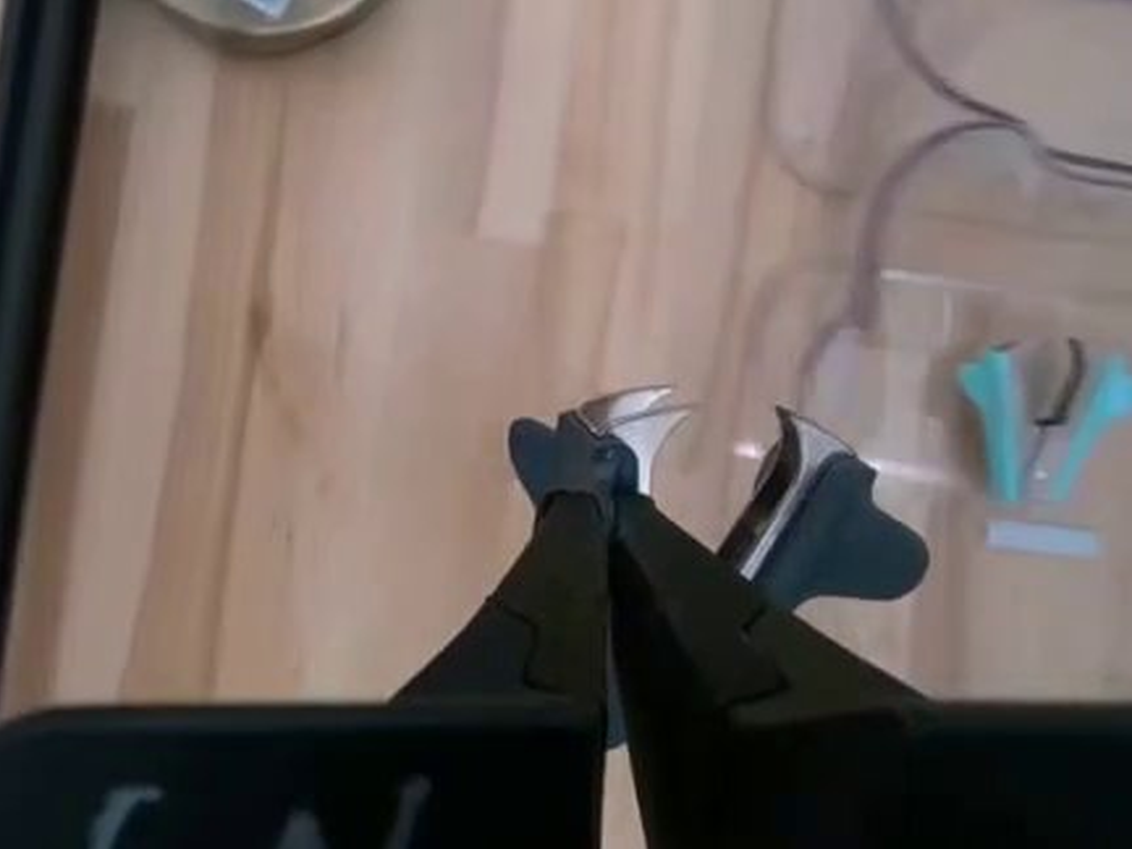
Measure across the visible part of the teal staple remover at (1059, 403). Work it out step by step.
Real size ≈ 4.8 cm
Edge pixels: (1042, 342), (1079, 476)
Size in pixels = √((1079 − 1042)² + (476 − 342)²) = 139 px
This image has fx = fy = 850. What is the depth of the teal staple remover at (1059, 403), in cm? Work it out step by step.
Depth = focal length × real size ÷ size in pixels = 850 × 4.8 ÷ 139 = 29.4 cm
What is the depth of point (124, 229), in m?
0.275
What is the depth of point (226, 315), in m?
0.278
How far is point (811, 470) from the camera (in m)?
0.136
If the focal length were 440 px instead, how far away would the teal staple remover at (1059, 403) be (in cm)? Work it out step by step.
Depth = focal length × real size ÷ size in pixels = 440 × 4.8 ÷ 139 = 15.2 cm
